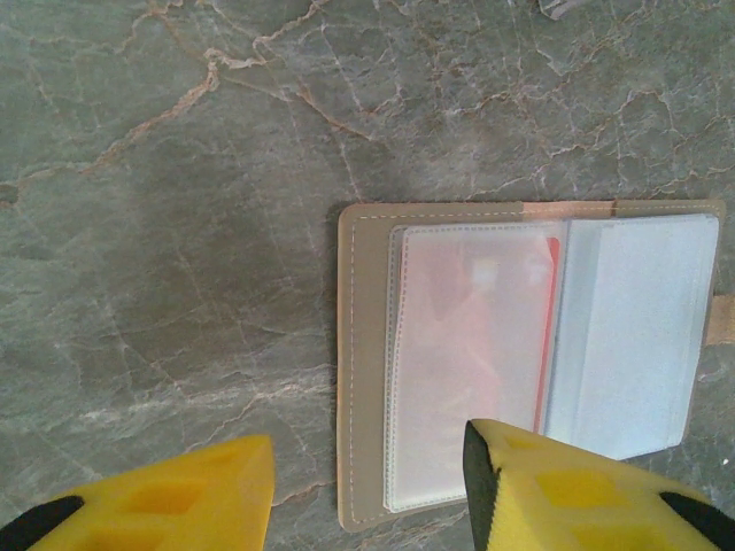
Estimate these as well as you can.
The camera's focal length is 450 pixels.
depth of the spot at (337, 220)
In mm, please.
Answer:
128 mm.
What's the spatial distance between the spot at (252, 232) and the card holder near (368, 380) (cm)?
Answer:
5.5 cm.
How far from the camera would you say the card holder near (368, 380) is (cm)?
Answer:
13.5 cm.
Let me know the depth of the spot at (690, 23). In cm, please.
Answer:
15.6 cm.
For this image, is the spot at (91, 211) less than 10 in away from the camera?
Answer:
Yes.
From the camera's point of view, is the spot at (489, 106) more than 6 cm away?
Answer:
Yes.
